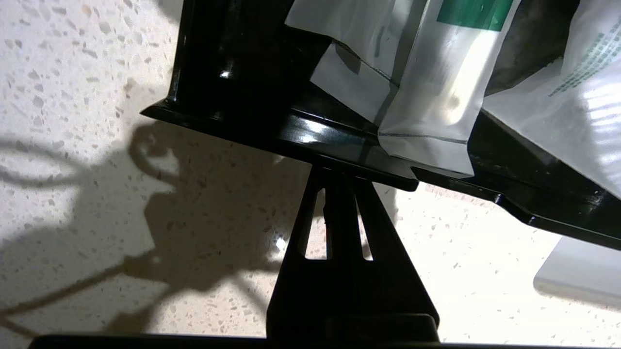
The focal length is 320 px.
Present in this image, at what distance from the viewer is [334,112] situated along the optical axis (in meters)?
0.142

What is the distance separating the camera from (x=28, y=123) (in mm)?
145

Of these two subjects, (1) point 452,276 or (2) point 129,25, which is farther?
(1) point 452,276

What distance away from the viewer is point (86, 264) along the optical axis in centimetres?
17.7

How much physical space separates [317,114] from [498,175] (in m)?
0.094

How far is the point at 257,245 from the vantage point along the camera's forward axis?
0.587 feet

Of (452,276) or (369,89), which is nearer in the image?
(369,89)

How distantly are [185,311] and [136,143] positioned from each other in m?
0.104

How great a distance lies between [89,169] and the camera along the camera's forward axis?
0.156 m

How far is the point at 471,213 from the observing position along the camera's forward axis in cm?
18.6

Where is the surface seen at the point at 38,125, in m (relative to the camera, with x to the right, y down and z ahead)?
(-0.125, -0.024, 0.146)

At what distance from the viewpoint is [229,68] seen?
13.7 cm

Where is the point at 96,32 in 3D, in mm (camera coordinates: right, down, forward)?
(-89, -61, 132)

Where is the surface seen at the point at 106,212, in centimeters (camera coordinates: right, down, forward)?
(-10.6, 1.9, 16.5)

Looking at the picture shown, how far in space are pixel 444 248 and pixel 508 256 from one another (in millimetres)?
44

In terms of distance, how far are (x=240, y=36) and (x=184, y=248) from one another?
0.383 feet

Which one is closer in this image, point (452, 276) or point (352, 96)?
point (352, 96)

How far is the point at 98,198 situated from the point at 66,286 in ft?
0.209

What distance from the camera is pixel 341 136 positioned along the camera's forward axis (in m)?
0.134

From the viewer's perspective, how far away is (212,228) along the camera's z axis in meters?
0.173

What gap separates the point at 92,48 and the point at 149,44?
24 millimetres
